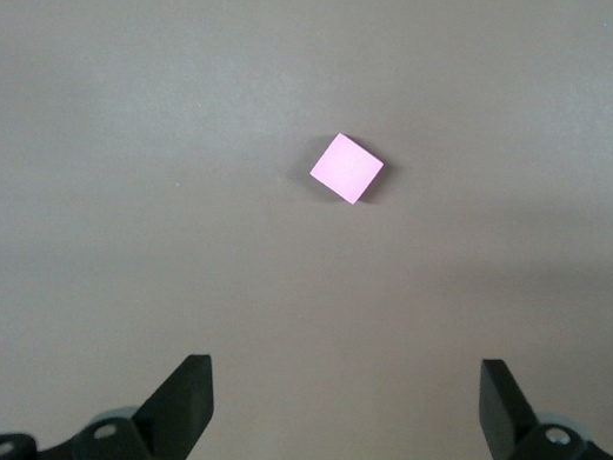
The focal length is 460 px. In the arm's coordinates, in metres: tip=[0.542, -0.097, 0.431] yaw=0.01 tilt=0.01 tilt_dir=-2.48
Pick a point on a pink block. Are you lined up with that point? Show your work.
Pink block: at (346, 167)
Where the gripper would land: (372, 226)
Error right in the image ≈ -0.026 m
Error up in the image ≈ 0.077 m
Image right, in the arm's axes = (cos(yaw), sin(yaw)) = (cos(0.01), sin(0.01)) = (1.000, 0.010)
Image up, in the arm's axes = (-sin(yaw), cos(yaw)) = (-0.010, 1.000)
Move = error right * image right + error up * image up = -0.026 * (1.000, 0.010) + 0.077 * (-0.010, 1.000) = (-0.027, 0.077) m
New position = tip + move = (0.542, -0.097) + (-0.027, 0.077) = (0.515, -0.020) m
Length of the move = sqrt((-0.027)^2 + 0.077^2) = 0.082 m
Lined up (within 0.02 m)? 0.082 >= 0.02, so no
